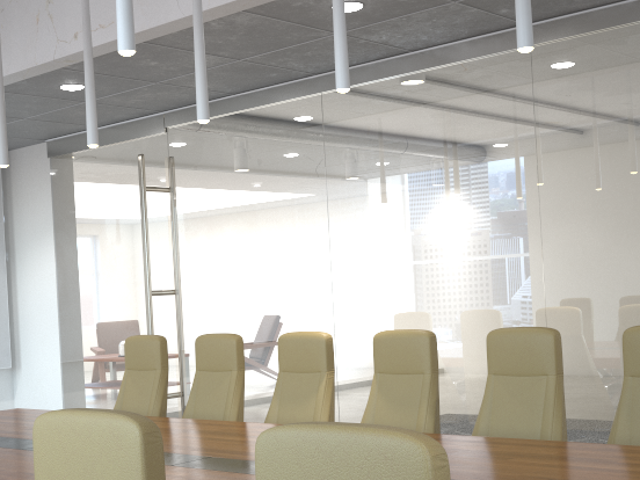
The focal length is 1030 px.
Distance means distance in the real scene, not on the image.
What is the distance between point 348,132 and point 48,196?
14.4 ft

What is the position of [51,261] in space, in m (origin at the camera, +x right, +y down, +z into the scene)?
(-3.01, 0.24, 11.47)

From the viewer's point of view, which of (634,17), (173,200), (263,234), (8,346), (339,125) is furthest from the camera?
(8,346)

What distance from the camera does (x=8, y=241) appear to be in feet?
39.5

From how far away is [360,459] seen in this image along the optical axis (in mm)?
1871

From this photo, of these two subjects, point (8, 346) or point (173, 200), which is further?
point (8, 346)

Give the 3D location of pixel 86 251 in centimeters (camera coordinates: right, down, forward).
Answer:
(-251, 12, 1100)

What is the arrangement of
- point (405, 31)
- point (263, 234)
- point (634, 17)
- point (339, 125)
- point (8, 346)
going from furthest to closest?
point (8, 346) → point (263, 234) → point (339, 125) → point (405, 31) → point (634, 17)

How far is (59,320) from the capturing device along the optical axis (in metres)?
11.3

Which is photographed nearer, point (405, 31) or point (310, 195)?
point (405, 31)

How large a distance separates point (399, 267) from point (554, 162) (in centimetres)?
157

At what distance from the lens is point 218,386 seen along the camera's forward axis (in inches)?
278

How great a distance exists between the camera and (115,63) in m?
7.97

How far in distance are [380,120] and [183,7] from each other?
2232 mm

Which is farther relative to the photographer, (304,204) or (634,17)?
(304,204)

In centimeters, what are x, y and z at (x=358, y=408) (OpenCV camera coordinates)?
(32, 141, 856)

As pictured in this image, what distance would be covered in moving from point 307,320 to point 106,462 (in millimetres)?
6588

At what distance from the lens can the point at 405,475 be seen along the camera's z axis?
5.92ft

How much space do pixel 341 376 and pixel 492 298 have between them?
5.35 ft

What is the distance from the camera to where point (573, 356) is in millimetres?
7299

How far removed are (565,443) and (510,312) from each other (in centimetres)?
293

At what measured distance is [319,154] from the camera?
8.85 metres

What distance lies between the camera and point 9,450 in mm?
5475
